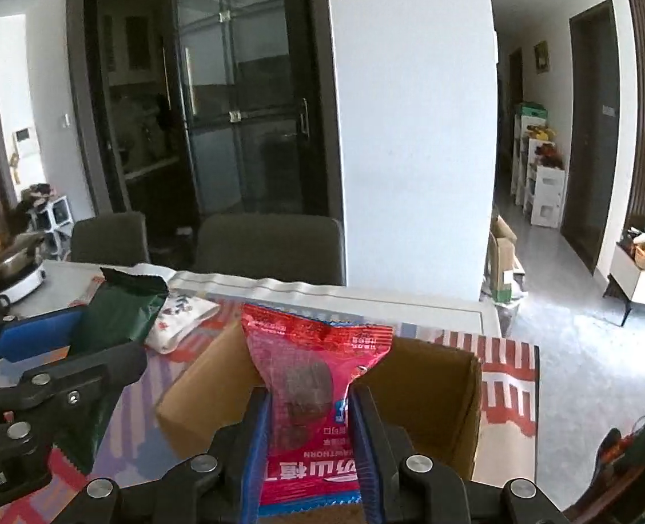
**how far away is point 592,176 from the camera in this shot
Report lengths in meters. Round it. Just the number.**
2.2

**Verify: point 97,218 has smaller depth from the camera than point 530,416. Yes or no?**
No.

**How far is point 97,218 from point 232,30? Report lengths in meters. Round it. Just the number.**
1.0

**What's the range from the camera to point 282,403? Report lengths in meters. Round it. Just the number.**
0.1

**Which is nearest the camera out of point 158,230 and point 232,30?**
point 232,30

**How far away from the viewer does point 425,157 sit? Report lengths in meters. Round it. Just the number.**
1.2

